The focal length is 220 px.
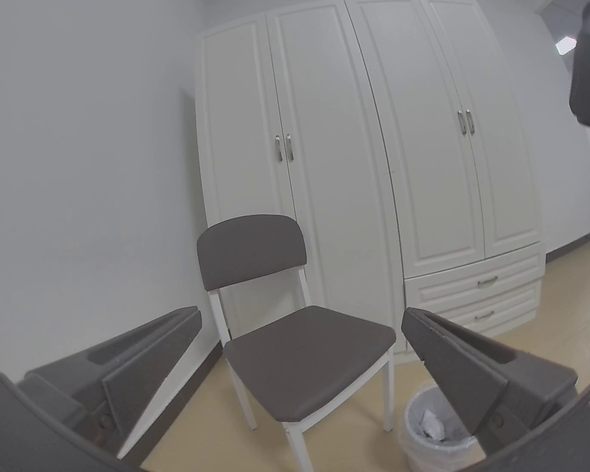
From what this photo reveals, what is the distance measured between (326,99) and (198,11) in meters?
1.619

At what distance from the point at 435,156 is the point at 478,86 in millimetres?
436

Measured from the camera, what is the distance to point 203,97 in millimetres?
862

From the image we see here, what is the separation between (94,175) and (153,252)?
1.302ft

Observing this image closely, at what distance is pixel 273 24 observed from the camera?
0.757 m

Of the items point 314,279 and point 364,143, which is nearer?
point 364,143

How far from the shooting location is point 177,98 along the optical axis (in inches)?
41.59

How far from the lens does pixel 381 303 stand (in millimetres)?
896

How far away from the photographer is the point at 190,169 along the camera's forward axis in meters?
1.195

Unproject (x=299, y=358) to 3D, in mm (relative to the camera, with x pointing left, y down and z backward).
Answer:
(-9, 307, -530)

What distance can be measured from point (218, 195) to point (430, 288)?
3.211 feet

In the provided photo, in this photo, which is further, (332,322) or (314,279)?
(314,279)

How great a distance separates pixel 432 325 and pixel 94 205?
0.896 m

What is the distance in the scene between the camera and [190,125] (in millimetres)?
1192

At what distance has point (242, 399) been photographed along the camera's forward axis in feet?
2.319

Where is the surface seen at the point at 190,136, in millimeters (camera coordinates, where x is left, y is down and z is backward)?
(642, -582, -1184)

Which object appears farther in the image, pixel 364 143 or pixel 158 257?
pixel 158 257

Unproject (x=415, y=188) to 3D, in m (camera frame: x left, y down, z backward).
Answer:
(-0.478, -0.179, -0.803)

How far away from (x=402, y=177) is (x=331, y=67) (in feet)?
1.818

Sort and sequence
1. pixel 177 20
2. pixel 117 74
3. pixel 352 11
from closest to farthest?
1. pixel 117 74
2. pixel 352 11
3. pixel 177 20

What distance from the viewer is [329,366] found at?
47.9 centimetres

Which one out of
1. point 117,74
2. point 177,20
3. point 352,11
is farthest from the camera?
point 177,20

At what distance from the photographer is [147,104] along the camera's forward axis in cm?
82.4
